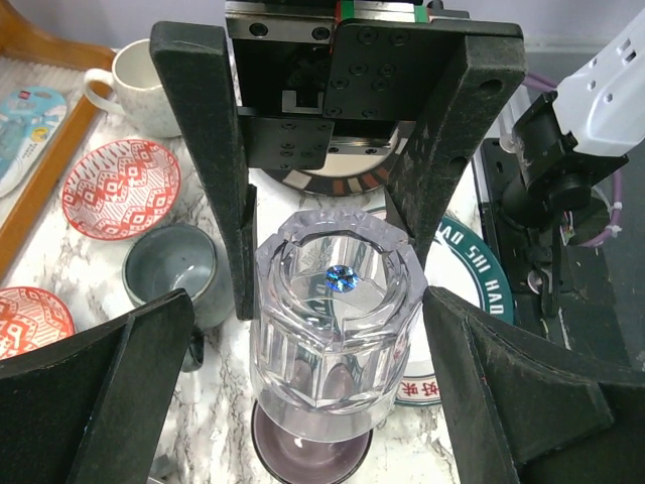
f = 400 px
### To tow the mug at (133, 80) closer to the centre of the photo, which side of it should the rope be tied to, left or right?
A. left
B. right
B

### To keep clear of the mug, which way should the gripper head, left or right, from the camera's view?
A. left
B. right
B

